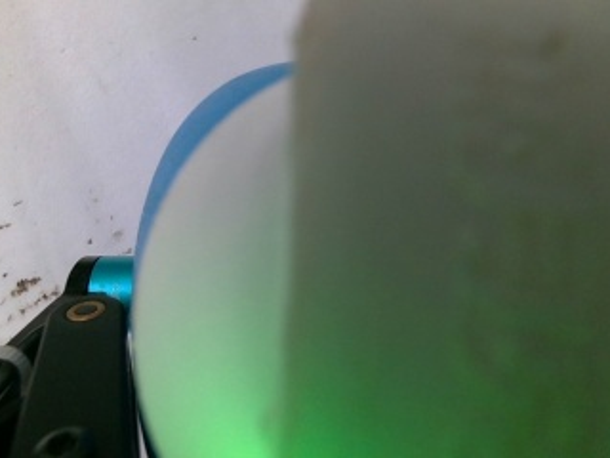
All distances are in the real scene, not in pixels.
Euclidean point (94, 245)–point (46, 157) ... 5 cm
depth reading for point (14, 325) ... 20 cm
point (46, 157) depth estimate ... 21 cm
point (258, 44) depth (from camera) ... 23 cm
point (29, 275) depth (from camera) ... 20 cm
distance camera to point (132, 220) ... 21 cm
